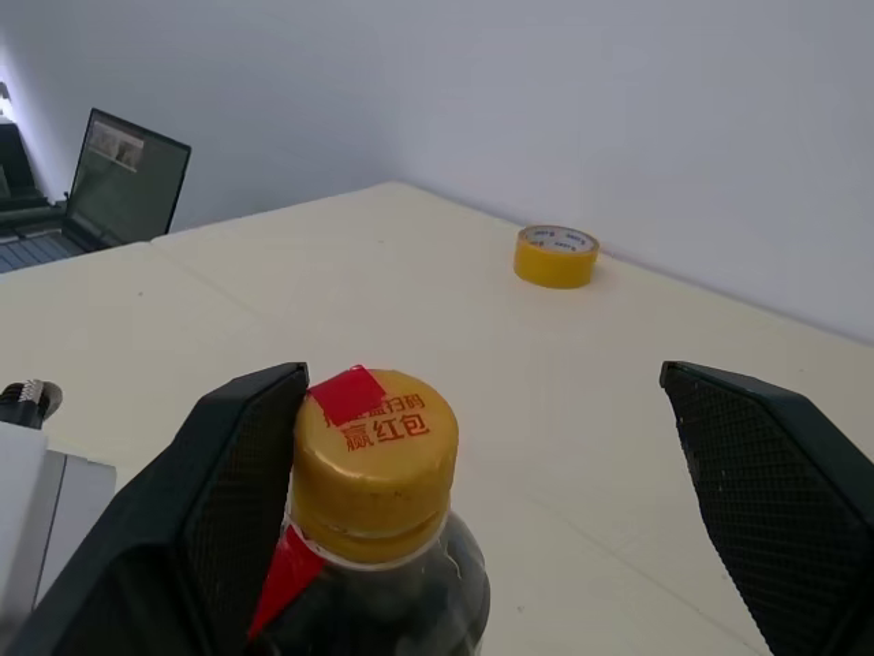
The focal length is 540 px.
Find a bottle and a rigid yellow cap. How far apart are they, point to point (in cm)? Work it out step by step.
Bottle: at (387, 577), depth ≈ 9.3 cm
Rigid yellow cap: at (372, 477), depth ≈ 8.4 cm
Difference across the image ≈ 2.0 cm
Depth difference = 9.3 - 8.4 = 0.9 cm
Total distance = √(difference across the image² + depth difference²) = √(2.0² + 0.9²) = 2.2 cm
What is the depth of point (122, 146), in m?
0.90
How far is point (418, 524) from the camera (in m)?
0.09
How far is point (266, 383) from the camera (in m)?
0.08
